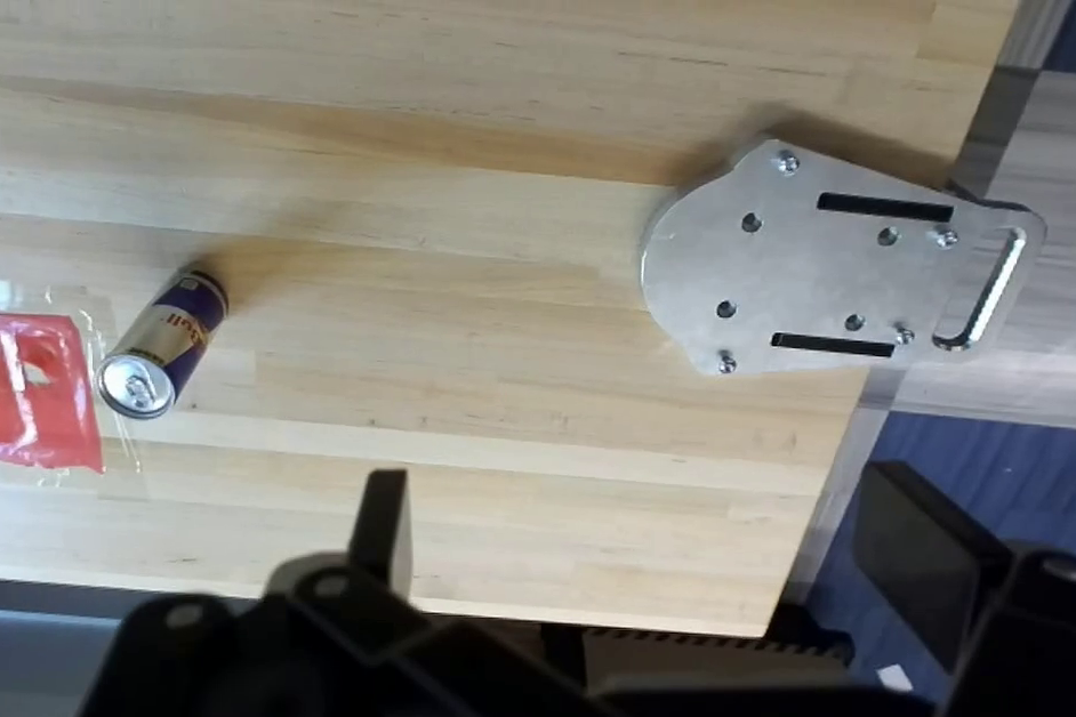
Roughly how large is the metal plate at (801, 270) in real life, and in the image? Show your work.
True size: about 28.7 cm
Edge pixels: (645, 231), (1000, 325)
Apparent size = sqrt((1000 - 645)^2 + (325 - 231)^2) = 367 px
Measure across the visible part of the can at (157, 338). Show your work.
True size: about 4.9 cm
Edge pixels: (134, 321), (195, 366)
Apparent size = sqrt((195 - 134)^2 + (366 - 321)^2) = 76 px
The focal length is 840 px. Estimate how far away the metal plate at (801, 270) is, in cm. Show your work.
Distance from the camera = focal length * true size / apparent size = 840 * 28.7 / 367 = 65.7 cm
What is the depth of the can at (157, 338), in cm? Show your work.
Distance from the camera = focal length * true size / apparent size = 840 * 4.9 / 76 = 54.2 cm
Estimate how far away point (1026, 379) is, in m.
1.46
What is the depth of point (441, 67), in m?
0.56
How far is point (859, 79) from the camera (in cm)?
55.5
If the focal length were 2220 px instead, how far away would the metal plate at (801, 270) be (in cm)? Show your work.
Distance from the camera = focal length * true size / apparent size = 2220 * 28.7 / 367 = 173.6 cm
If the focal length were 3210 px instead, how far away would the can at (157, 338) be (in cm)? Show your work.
Distance from the camera = focal length * true size / apparent size = 3210 * 4.9 / 76 = 207.0 cm
